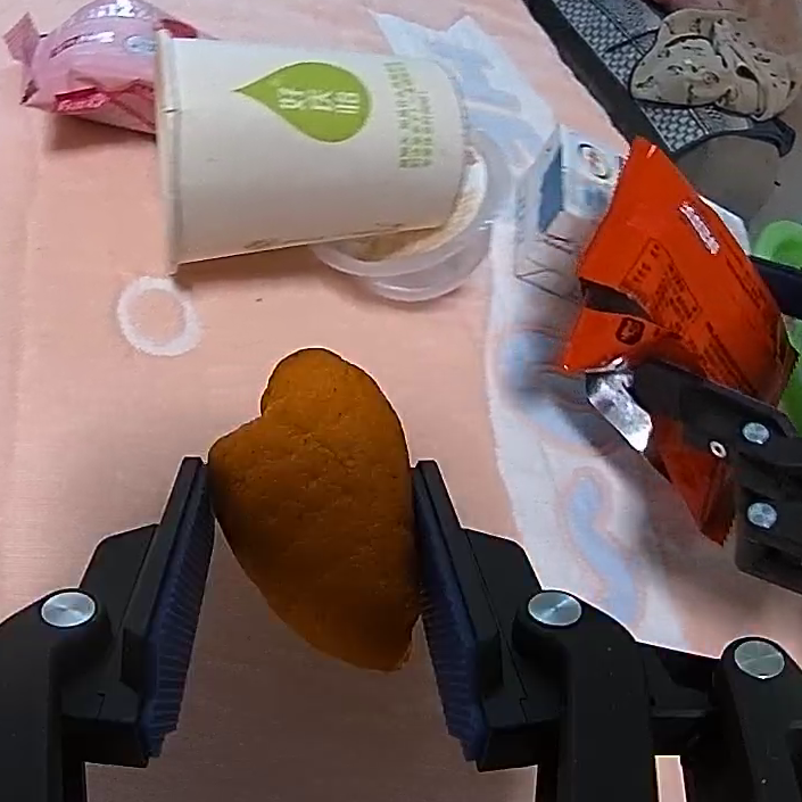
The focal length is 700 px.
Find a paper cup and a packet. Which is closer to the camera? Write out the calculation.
Paper cup: pixel (282, 148), depth ≈ 16.9 cm
Packet: pixel (700, 307), depth ≈ 19.2 cm
Depths: 16.9 < 19.2
Answer: paper cup
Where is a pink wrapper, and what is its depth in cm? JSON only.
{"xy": [92, 66], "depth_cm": 21.5}
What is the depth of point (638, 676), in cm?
6.1
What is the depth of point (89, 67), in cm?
21.5
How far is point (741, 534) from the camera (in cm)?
13.9
